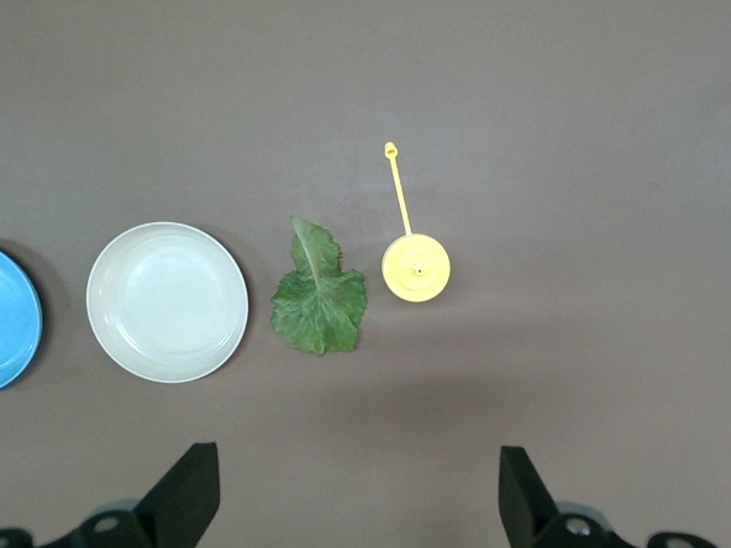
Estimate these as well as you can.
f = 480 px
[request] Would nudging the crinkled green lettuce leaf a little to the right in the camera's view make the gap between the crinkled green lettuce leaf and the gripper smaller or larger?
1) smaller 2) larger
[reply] 1
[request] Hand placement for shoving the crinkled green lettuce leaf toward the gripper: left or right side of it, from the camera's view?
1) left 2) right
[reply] 1
